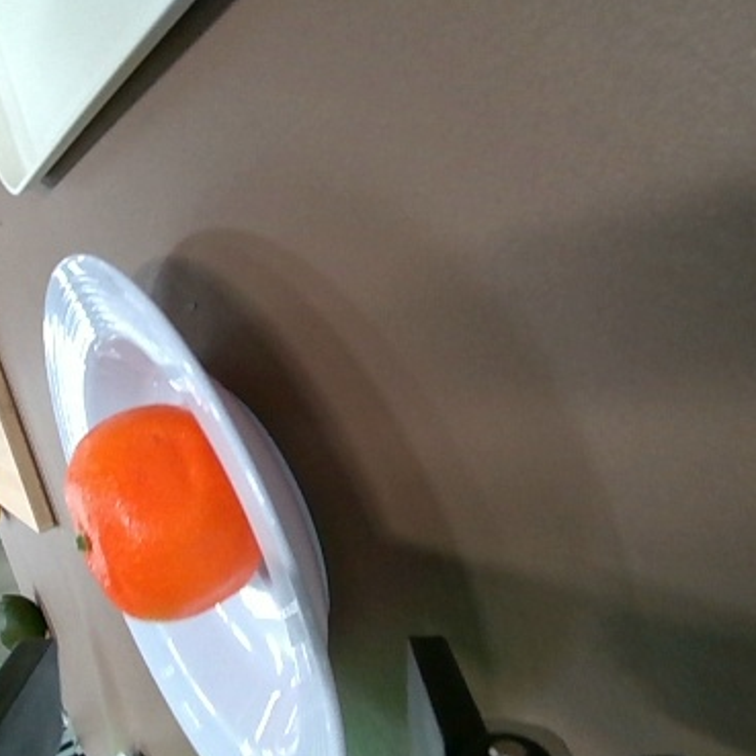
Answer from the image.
- finger-to-plate @ (242, 670) gap: 15.6 centimetres.
- end effector tip to the orange @ (169, 546) distance: 8.2 centimetres.
